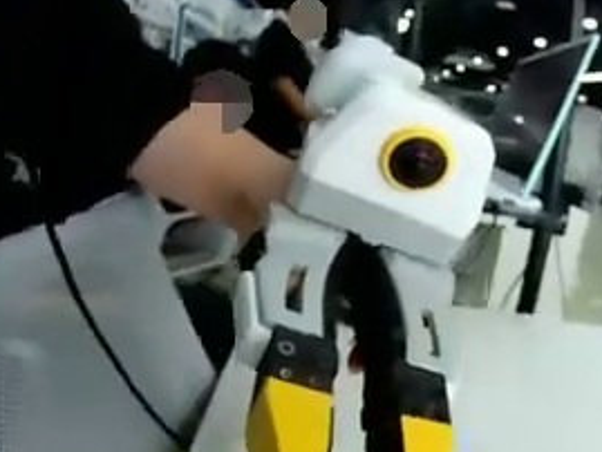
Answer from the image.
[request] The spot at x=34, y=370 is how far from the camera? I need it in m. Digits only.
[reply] 0.210
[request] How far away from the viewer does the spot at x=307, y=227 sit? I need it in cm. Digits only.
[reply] 19.9
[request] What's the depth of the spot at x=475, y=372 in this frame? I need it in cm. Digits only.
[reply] 42.1
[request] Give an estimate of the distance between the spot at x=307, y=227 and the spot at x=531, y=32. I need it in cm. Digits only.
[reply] 478.1
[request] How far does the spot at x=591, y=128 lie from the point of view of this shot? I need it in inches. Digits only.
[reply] 174.6
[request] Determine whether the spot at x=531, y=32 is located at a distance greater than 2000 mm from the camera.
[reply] yes
